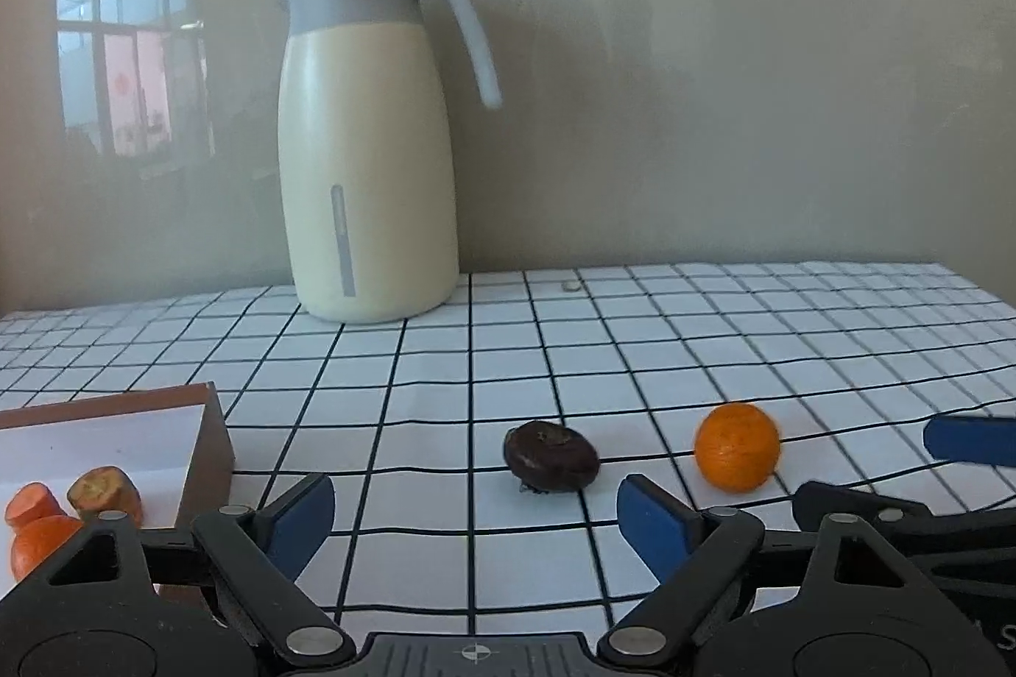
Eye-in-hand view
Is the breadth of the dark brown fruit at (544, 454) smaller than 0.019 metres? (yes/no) no
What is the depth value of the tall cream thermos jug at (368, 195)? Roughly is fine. 35 centimetres
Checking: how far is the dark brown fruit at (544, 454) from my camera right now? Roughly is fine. 22 centimetres
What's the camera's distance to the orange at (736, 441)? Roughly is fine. 21 centimetres
